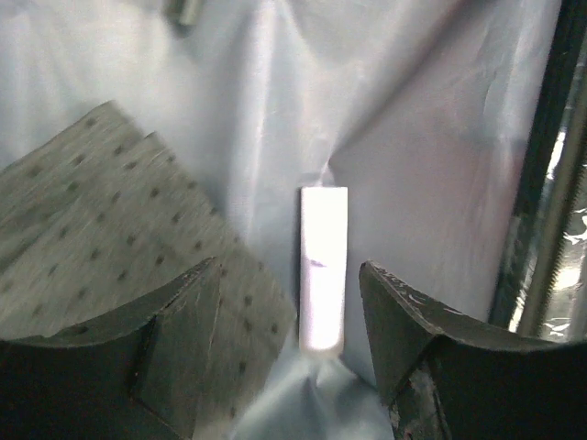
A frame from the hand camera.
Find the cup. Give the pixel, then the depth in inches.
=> This photo doesn't show any cup.
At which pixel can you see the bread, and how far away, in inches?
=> I don't see any bread in this image.
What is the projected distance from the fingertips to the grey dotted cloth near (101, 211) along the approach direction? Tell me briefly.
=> Around 2 in forward.
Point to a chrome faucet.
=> I can't find the chrome faucet in this picture.
